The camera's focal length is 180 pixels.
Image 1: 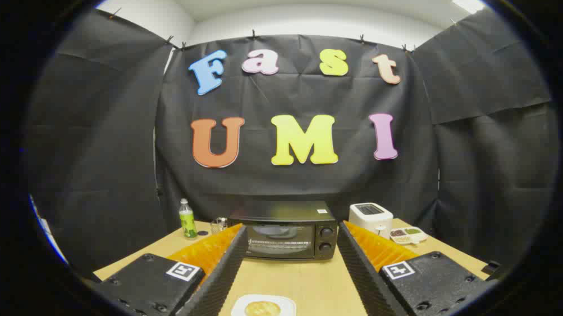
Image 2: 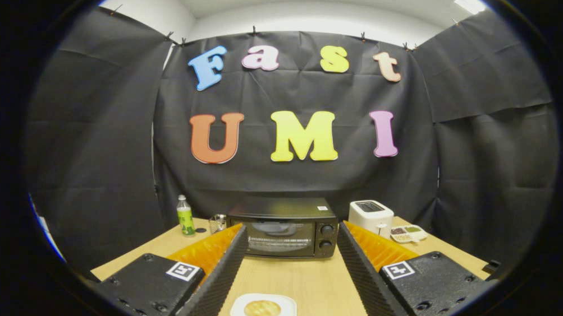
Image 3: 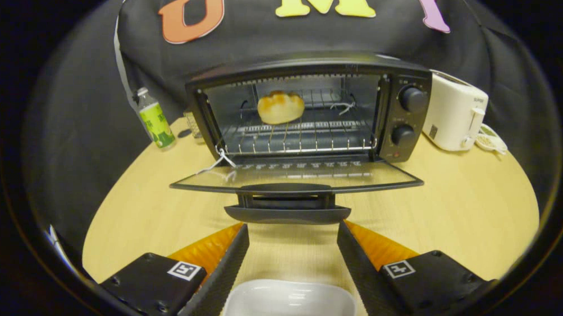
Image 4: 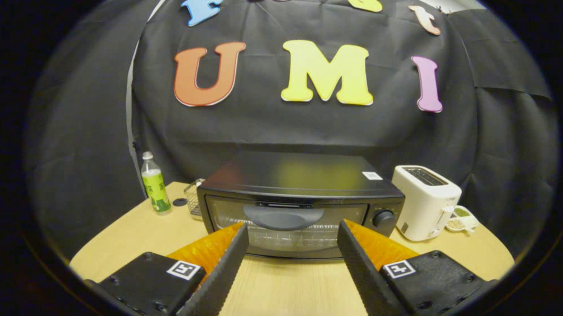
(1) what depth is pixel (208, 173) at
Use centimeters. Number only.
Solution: 65.9
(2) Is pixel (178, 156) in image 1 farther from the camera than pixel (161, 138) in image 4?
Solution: Yes
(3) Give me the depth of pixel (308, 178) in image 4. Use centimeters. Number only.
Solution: 29.7
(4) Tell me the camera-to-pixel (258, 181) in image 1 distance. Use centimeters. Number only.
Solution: 90.4
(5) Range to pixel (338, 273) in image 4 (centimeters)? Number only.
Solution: 26.4
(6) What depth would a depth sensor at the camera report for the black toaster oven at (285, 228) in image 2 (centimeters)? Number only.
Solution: 45.8
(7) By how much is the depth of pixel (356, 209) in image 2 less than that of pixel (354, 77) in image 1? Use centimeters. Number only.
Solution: 35.2
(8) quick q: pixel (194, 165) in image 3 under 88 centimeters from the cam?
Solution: Yes
